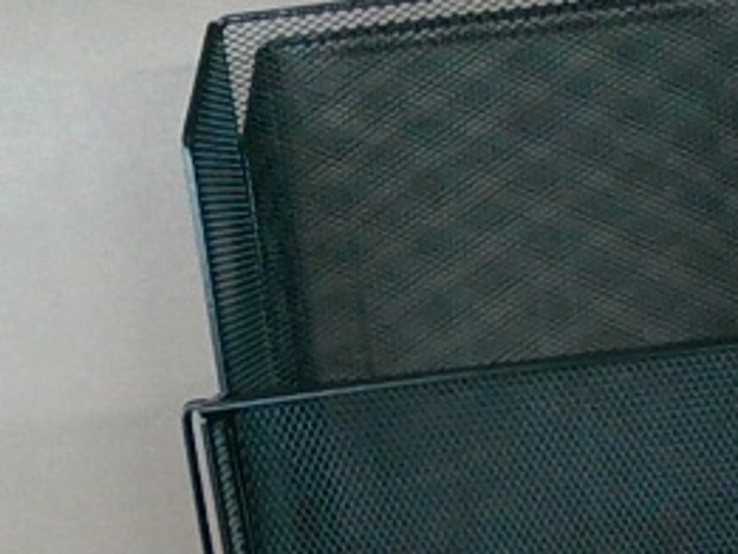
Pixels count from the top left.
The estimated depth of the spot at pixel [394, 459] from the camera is 49 centimeters.
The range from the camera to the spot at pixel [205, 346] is 51 centimeters.
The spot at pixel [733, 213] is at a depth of 47 centimeters.
